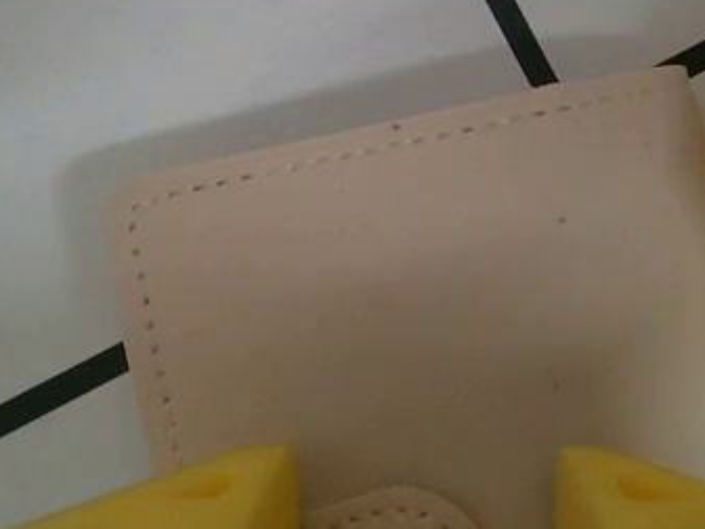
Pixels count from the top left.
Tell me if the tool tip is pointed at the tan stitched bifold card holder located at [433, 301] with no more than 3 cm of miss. yes
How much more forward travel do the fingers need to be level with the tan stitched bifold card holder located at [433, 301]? Close to 0.012 m.
